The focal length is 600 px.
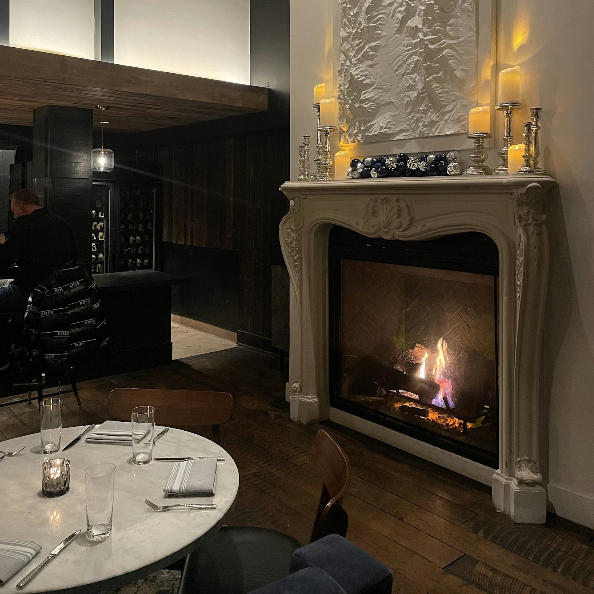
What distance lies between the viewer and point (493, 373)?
3.35m

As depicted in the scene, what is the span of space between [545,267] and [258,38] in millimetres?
4349

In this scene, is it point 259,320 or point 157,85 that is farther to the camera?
point 259,320

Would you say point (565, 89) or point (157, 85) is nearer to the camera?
point (565, 89)

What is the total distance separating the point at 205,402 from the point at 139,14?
4271 mm

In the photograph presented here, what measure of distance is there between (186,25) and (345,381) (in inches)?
149

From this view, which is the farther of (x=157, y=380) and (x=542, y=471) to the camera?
(x=157, y=380)

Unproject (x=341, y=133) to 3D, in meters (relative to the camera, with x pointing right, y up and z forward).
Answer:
(0.30, 1.09, 4.03)

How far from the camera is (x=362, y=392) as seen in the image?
421cm

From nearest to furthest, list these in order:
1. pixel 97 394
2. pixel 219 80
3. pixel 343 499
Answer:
1. pixel 343 499
2. pixel 97 394
3. pixel 219 80

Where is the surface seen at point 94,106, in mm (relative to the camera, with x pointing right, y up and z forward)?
(-1900, 1790, 5664)

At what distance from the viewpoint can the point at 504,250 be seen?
300 centimetres

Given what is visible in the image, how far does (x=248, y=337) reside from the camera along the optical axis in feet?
21.6

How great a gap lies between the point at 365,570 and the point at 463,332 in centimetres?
249

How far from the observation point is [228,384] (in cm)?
523

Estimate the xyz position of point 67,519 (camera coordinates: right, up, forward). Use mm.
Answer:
(-607, -589, 1596)

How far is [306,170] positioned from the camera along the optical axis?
4145 millimetres

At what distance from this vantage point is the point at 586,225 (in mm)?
2814

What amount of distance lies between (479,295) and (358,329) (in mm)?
1024

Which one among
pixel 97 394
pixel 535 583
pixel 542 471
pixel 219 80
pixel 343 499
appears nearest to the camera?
pixel 343 499

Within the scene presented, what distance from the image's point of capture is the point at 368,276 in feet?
13.4

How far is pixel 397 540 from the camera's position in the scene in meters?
2.82

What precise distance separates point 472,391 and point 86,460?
2.30 metres
